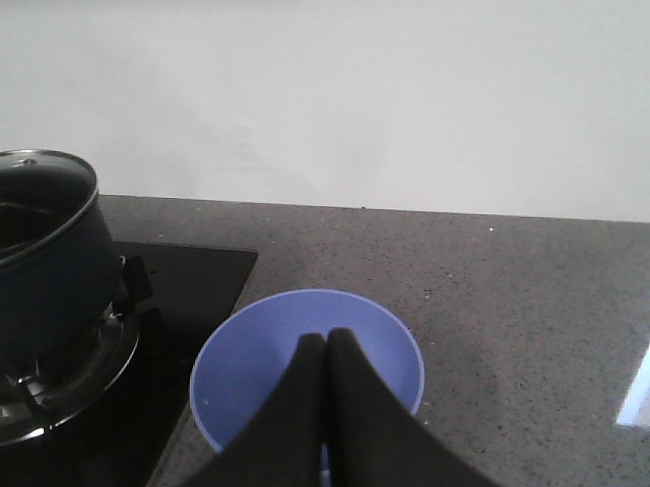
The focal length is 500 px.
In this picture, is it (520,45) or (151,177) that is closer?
(520,45)

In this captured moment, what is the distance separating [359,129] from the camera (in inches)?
21.26

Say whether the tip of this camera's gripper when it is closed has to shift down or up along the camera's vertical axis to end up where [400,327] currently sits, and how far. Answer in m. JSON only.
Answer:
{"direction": "down", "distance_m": 0.034}

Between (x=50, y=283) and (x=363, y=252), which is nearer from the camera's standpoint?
(x=50, y=283)

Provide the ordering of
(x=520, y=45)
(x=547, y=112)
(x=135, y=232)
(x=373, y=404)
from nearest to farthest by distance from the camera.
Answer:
(x=373, y=404), (x=520, y=45), (x=547, y=112), (x=135, y=232)

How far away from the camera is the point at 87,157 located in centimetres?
63.3

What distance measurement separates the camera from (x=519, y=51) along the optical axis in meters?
0.462

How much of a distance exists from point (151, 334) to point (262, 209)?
218 mm

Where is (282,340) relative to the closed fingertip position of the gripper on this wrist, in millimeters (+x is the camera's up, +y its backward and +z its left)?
(-53, -274, 37)

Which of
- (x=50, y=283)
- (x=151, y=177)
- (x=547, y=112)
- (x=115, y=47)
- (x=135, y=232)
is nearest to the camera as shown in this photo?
(x=50, y=283)

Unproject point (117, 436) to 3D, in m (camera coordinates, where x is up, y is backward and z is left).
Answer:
(-0.148, -0.364, 0.154)

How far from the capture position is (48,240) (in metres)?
0.316

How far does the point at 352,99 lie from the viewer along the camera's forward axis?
1.710ft

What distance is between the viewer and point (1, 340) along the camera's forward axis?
32.2 centimetres

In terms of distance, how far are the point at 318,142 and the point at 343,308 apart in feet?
0.792

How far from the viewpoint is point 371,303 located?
1.196ft

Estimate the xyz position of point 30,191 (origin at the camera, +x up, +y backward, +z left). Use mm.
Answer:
(32, -383, 228)

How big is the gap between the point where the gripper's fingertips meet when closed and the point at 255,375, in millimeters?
267

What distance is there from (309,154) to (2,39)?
36.1cm

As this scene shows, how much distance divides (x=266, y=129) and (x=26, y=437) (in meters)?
0.363

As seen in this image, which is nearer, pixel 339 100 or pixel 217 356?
pixel 217 356

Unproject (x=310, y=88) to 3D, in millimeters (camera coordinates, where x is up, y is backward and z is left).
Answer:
(152, -523, 20)

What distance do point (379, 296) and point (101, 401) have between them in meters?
0.251

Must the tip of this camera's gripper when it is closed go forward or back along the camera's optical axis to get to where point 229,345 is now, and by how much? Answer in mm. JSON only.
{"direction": "forward", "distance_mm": 238}

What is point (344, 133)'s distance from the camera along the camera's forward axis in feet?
1.793

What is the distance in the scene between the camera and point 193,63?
530mm

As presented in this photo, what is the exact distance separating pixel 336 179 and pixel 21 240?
0.324 meters
